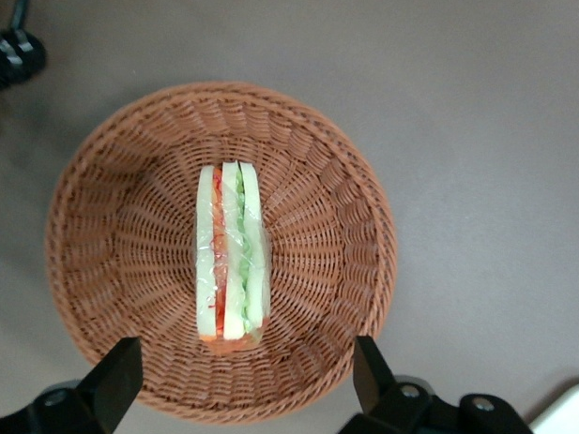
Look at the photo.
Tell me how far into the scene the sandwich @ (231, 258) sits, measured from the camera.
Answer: It's about 0.256 m away.
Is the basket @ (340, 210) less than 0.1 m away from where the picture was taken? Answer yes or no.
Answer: No.
